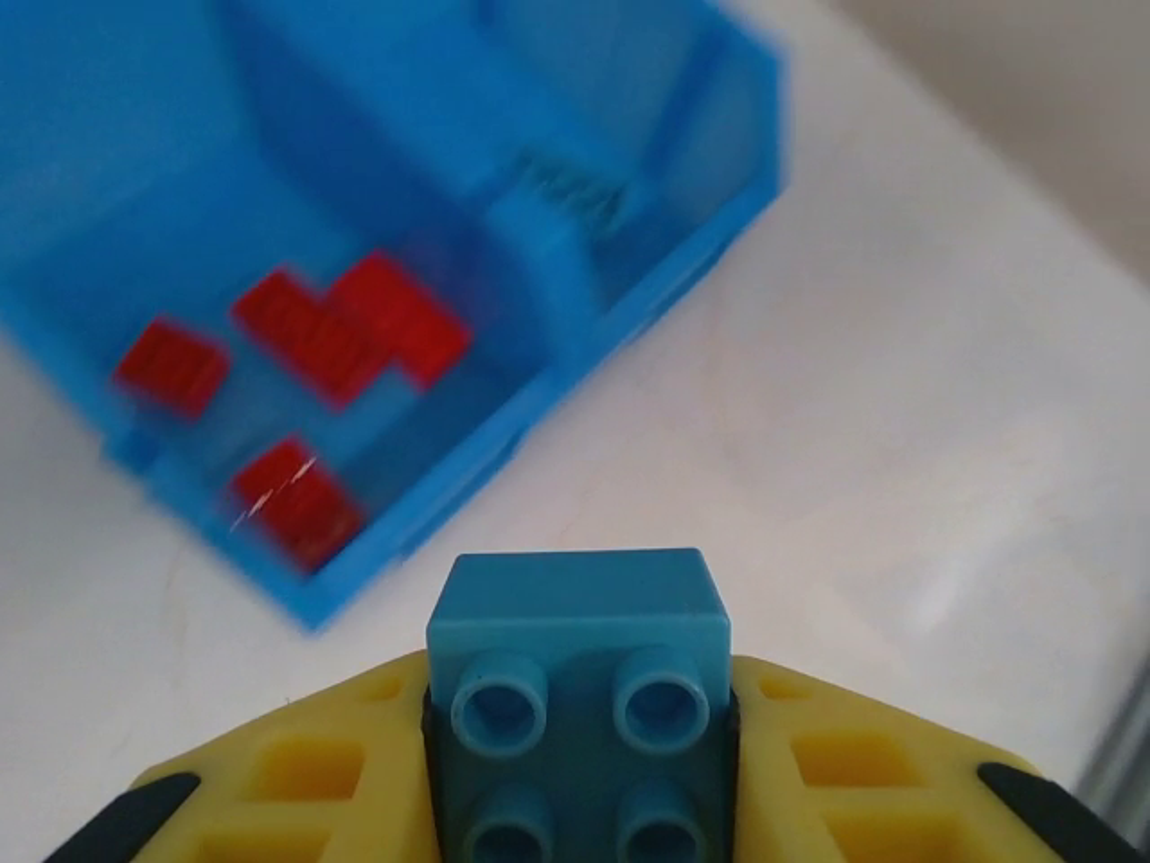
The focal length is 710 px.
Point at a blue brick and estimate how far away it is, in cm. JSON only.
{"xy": [581, 741], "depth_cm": 7.6}
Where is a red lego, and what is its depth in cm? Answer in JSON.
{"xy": [173, 364], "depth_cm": 30.2}
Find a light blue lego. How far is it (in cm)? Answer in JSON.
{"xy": [557, 160], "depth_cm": 39.0}
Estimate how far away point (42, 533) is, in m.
0.291
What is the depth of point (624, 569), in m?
0.086
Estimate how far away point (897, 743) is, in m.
0.066
